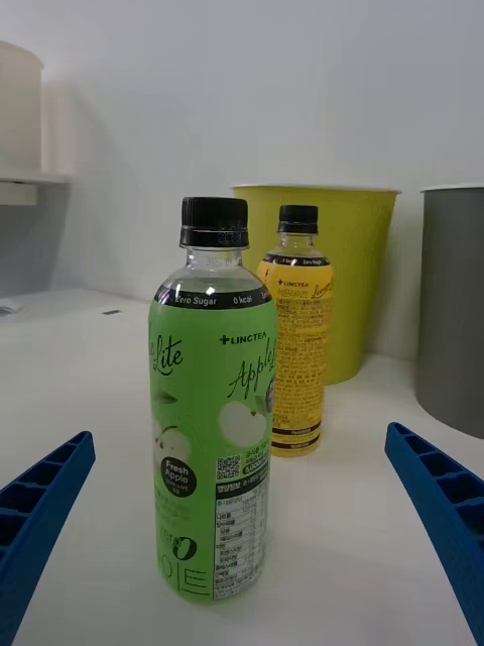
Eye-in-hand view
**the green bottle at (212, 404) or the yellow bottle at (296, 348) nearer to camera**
the green bottle

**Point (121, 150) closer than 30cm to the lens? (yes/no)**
no

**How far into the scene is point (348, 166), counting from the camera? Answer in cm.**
56cm

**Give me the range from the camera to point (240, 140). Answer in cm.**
65cm

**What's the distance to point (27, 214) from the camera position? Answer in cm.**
106cm

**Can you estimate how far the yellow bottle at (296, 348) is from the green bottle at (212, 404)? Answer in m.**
0.15m

